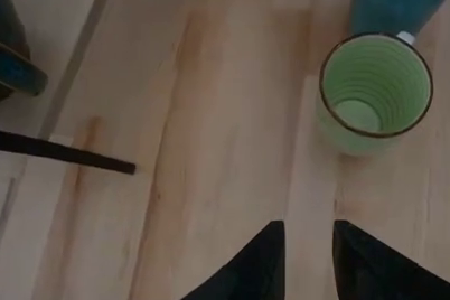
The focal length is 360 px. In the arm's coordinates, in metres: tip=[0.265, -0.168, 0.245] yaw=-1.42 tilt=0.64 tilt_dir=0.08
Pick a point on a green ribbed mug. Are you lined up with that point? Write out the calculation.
Green ribbed mug: pixel (375, 88)
Spot straight below the gripper: (279, 269)
Error right in the picture ≈ 0.090 m
Error up in the picture ≈ 0.163 m
Picture right, in the arm's axes = (cos(yaw), sin(yaw)) = (cos(-1.42), sin(-1.42)) = (0.150, -0.989)
Picture up, in the arm's axes = (-sin(yaw), cos(yaw)) = (0.989, 0.150)
Move = error right × picture right + error up × picture up = 0.090 × (0.150, -0.989) + 0.163 × (0.989, 0.150) = (0.175, -0.065) m
New position = tip + move = (0.265, -0.168) + (0.175, -0.065) = (0.440, -0.233) m
Distance to move = √(0.175² + (-0.065)²) = 0.187 m
Lined up (within 0.02 m)? 0.187 ≥ 0.02, so no
